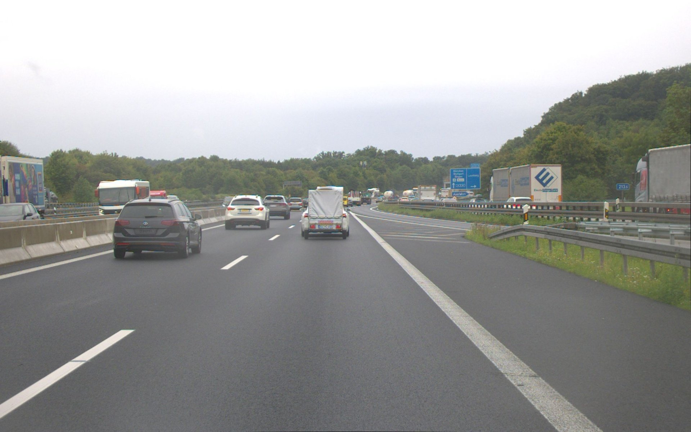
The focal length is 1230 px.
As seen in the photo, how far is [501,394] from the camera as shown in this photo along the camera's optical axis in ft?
31.9

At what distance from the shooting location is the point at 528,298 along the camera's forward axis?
61.4ft

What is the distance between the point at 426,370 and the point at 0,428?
4083mm

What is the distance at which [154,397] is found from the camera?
9.43 metres

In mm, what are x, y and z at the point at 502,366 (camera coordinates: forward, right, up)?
(11099, 1439, -1386)

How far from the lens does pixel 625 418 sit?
8.52 metres

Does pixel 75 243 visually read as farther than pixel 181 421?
Yes

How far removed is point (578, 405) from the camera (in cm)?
906

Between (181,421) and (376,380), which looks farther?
(376,380)

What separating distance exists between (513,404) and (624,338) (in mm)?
4705

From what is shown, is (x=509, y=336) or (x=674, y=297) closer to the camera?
(x=509, y=336)

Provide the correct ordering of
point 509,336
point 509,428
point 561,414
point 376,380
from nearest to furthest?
point 509,428, point 561,414, point 376,380, point 509,336

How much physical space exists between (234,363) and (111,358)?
117 centimetres

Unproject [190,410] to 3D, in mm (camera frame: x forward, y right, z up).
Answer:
(8810, -1091, -1414)

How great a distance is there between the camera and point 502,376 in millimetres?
10491

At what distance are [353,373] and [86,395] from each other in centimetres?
241

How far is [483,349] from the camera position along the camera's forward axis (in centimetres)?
1233

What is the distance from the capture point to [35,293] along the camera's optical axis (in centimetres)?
1920

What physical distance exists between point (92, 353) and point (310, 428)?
176 inches

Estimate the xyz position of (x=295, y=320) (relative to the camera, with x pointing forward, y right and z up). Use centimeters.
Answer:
(1564, -61, -137)

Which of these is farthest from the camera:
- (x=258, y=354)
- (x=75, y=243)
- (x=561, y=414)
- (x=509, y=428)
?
(x=75, y=243)

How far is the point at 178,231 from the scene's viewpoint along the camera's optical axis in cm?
2893

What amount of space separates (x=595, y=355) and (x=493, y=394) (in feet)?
8.51
